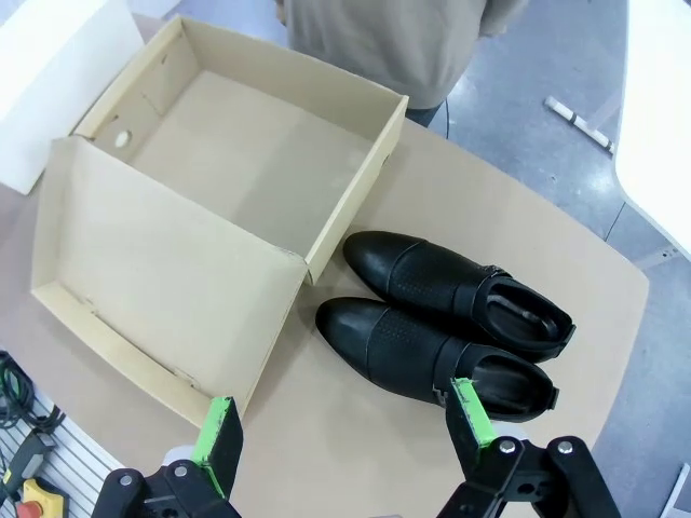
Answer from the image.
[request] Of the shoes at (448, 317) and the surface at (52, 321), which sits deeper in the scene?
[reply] surface at (52, 321)
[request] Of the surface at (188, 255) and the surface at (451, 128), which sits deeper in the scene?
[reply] surface at (451, 128)
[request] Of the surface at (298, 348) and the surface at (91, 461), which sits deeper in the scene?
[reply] surface at (91, 461)
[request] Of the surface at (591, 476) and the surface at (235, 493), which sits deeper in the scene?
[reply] surface at (235, 493)
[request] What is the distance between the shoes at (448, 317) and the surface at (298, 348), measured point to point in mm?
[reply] 175
